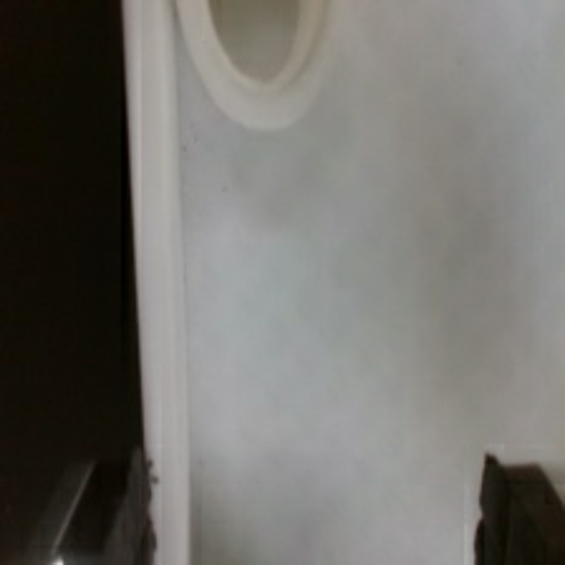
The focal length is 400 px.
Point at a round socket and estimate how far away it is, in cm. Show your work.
Pixel: (266, 56)
Edge pixels: (195, 64), (324, 64)
Apparent size = 324 - 195 = 129 px
Actual size ~ 3.5 cm
Distance from the camera = focal length * actual size / apparent size = 400 * 3.5 / 129 = 10.9 cm
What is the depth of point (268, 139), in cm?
11.1
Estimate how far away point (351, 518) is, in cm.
12.9
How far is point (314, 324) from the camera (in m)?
0.120
